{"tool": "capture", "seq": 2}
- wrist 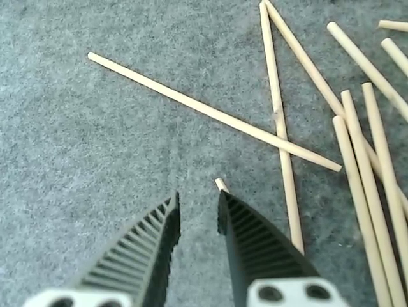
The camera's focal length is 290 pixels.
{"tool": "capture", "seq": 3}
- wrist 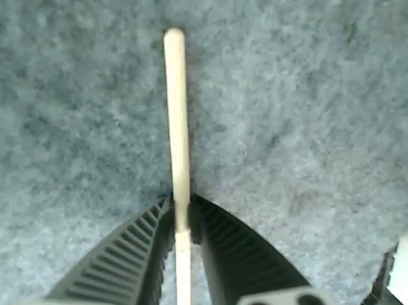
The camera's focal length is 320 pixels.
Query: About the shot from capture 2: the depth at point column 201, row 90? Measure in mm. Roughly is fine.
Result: 195
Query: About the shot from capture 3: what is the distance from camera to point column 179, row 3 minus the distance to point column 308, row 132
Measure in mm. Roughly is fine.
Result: -36
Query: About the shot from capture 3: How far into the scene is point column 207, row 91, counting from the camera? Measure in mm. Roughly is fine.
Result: 106
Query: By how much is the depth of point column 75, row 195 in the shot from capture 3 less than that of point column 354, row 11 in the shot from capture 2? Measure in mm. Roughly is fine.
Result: 75
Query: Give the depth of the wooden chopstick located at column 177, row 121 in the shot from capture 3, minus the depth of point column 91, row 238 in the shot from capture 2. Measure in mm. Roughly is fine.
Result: -82
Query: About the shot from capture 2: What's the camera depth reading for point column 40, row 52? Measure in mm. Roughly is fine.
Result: 235
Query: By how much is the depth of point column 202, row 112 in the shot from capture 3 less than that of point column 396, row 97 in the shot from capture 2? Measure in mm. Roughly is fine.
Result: 54
